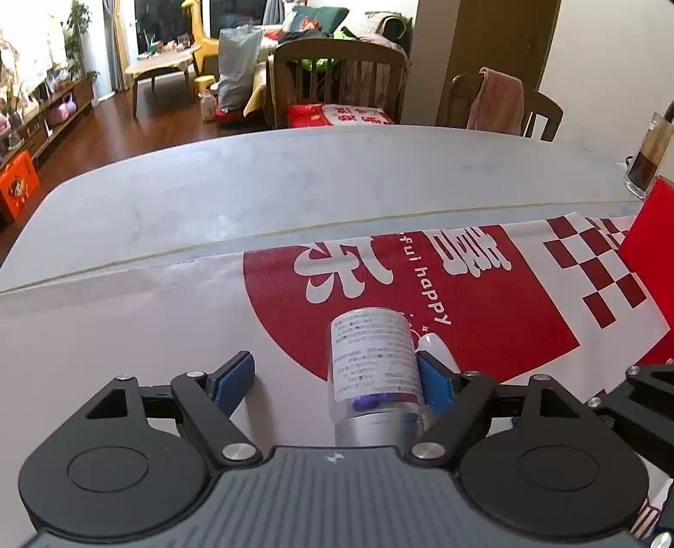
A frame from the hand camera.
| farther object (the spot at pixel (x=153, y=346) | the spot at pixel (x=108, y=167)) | spot at pixel (x=108, y=167) |
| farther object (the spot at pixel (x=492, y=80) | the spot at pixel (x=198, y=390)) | spot at pixel (x=492, y=80) |
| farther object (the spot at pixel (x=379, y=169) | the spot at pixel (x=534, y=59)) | spot at pixel (x=534, y=59) |
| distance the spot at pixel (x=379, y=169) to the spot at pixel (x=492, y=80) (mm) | 705 |
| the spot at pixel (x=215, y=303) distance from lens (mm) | 182 |
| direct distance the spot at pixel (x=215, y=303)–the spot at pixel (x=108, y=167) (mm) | 260 |
